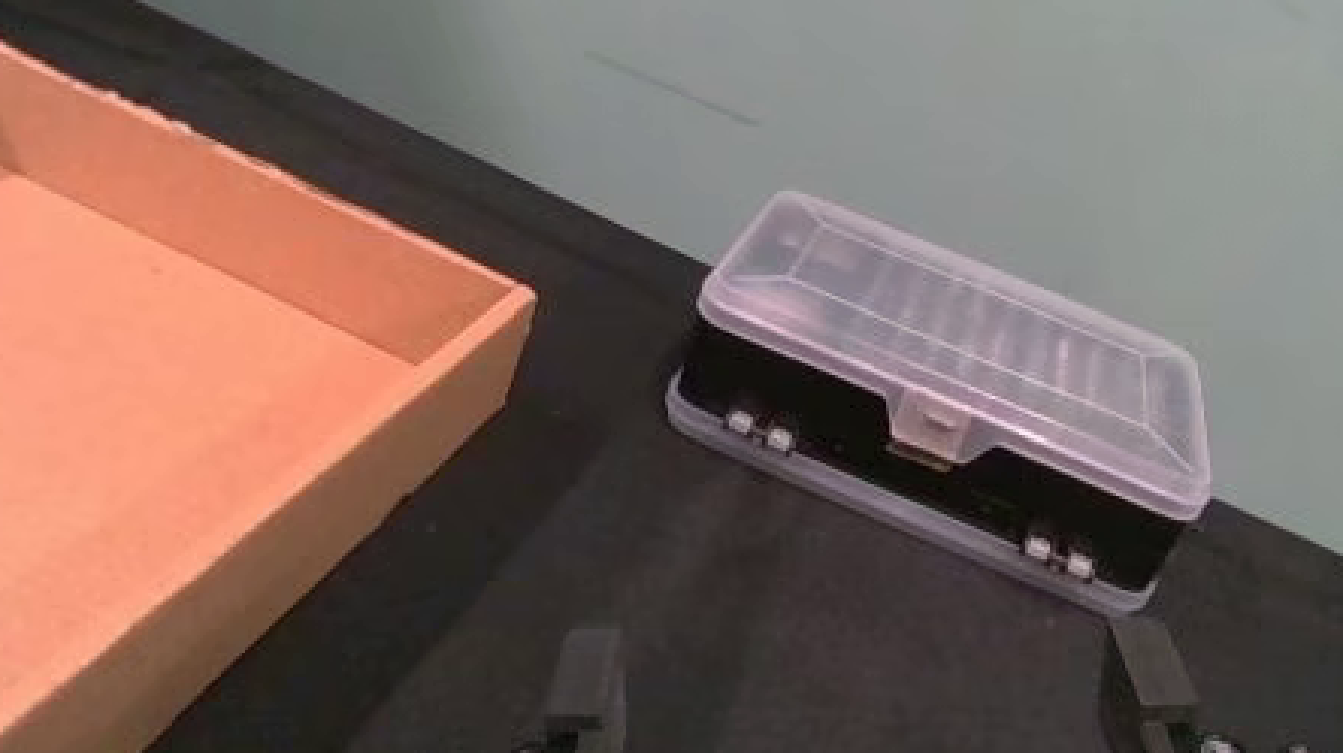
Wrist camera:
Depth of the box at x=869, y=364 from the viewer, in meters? ~0.337 m
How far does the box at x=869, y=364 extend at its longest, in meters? ~0.150 m
